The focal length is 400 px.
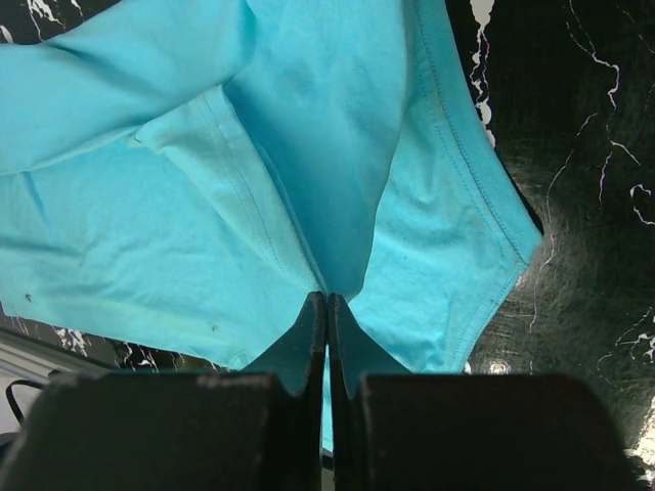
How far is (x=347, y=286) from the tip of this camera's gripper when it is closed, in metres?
0.06

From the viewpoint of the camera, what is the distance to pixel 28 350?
59.7 centimetres

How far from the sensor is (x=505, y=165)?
8.40 inches

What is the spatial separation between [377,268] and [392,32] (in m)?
0.14

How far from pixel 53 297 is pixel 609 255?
22.28 inches

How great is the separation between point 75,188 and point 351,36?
311 mm

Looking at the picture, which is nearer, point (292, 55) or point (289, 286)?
point (292, 55)

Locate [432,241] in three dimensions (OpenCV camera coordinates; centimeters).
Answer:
(6.2, -0.5, 24.8)

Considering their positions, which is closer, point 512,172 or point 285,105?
point 512,172

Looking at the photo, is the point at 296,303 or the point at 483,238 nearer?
the point at 483,238

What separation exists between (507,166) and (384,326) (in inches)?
5.54

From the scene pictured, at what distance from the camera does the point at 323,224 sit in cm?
21.9

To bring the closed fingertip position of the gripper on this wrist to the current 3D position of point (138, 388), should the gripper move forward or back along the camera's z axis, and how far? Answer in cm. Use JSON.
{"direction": "back", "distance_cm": 11.6}

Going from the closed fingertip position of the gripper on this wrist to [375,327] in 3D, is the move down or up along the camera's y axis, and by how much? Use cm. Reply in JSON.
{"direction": "down", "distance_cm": 3.9}

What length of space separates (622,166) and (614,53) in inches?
2.03

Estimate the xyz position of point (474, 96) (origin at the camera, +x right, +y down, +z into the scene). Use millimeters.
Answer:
(74, -79, 205)

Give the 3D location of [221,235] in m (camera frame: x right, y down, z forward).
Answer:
(-0.088, -0.011, 0.320)

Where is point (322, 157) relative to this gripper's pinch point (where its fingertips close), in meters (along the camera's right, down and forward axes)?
(-0.003, -0.071, 0.075)

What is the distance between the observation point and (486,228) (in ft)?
0.76

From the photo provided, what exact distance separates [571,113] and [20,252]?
55.9 centimetres

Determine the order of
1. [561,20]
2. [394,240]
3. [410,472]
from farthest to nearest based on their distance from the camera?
[394,240] → [561,20] → [410,472]

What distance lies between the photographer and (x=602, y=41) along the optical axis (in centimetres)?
17.5

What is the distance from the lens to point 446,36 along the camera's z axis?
0.20 metres

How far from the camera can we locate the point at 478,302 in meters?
0.25

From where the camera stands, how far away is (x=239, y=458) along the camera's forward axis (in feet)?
0.10

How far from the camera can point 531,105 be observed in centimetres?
19.7

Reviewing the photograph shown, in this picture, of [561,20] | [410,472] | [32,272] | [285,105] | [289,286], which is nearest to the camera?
[410,472]
